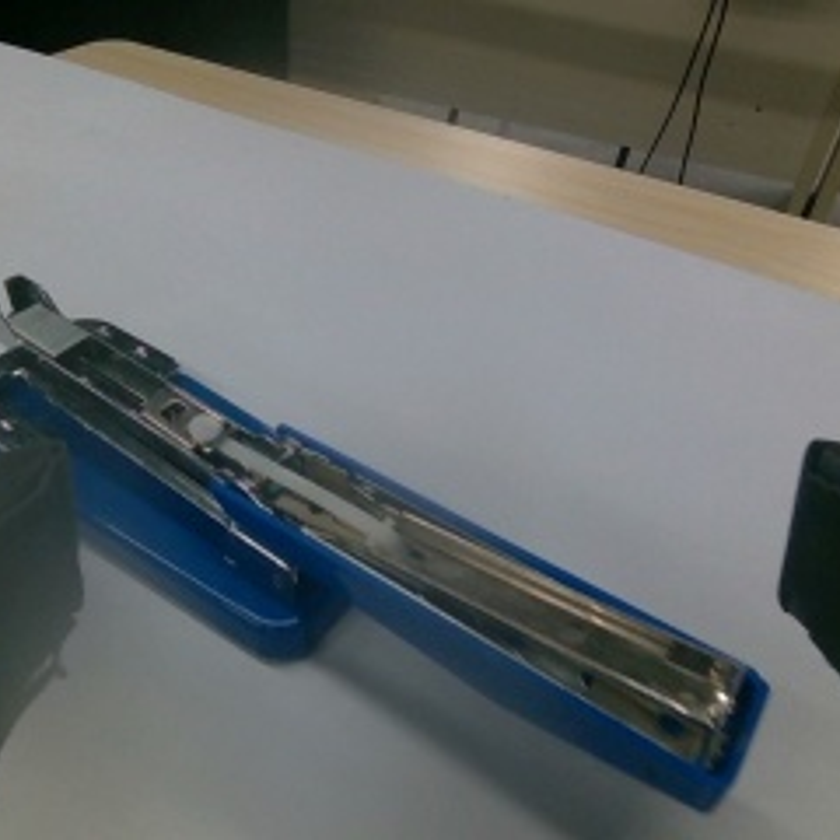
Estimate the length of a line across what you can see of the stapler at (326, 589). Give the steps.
Actual size ≈ 4.6 cm
Endpoints: (289, 659), (387, 477)
Size in pixels = √((387 - 289)² + (659 - 477)²) = 207 px
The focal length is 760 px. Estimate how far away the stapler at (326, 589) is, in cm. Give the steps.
Depth = focal length × actual size / size in pixels = 760 × 4.6 / 207 = 16.9 cm
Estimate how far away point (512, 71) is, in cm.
133.2
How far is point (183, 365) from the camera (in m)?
0.25
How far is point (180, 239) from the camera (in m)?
0.31
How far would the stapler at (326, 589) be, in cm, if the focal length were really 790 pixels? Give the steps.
Depth = focal length × actual size / size in pixels = 790 × 4.6 / 207 = 17.6 cm
